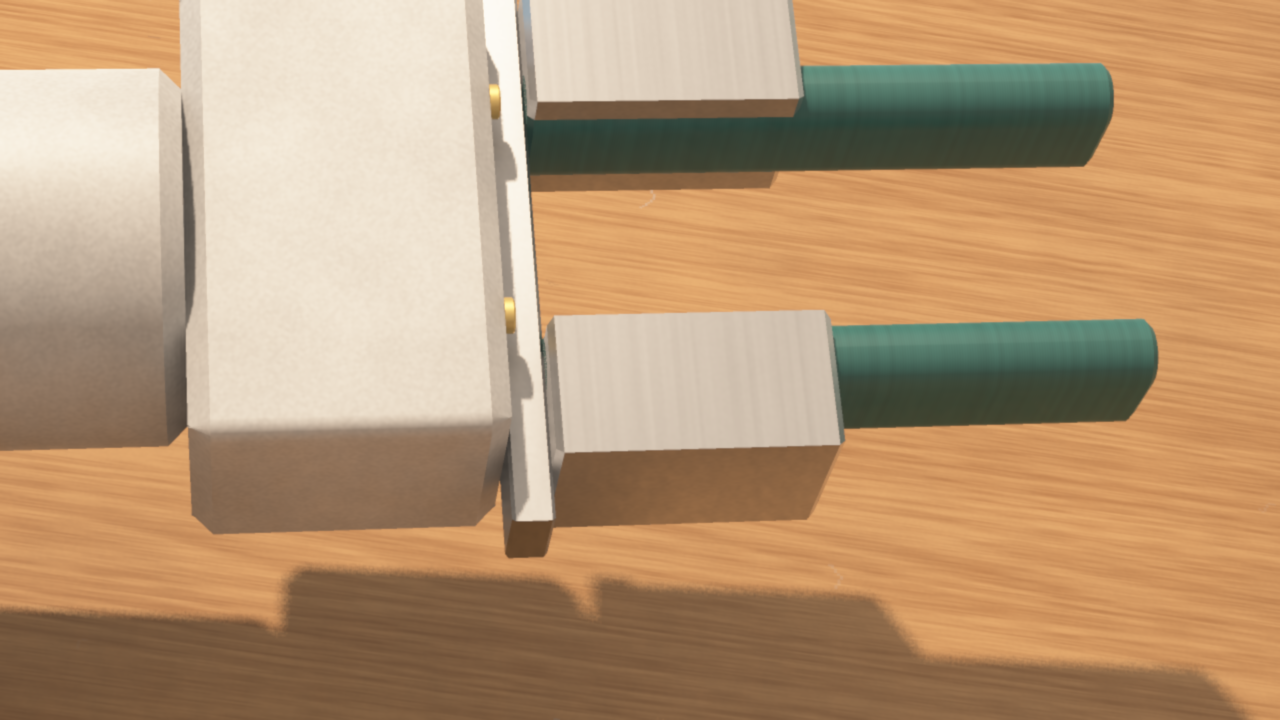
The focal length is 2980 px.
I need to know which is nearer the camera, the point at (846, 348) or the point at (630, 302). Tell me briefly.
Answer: That would be the point at (846, 348).
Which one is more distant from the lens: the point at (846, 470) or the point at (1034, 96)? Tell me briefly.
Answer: I'd go with the point at (846, 470).
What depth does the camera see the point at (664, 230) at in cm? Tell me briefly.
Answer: Around 58.5 cm.
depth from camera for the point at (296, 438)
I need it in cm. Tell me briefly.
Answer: It's 39.7 cm away.
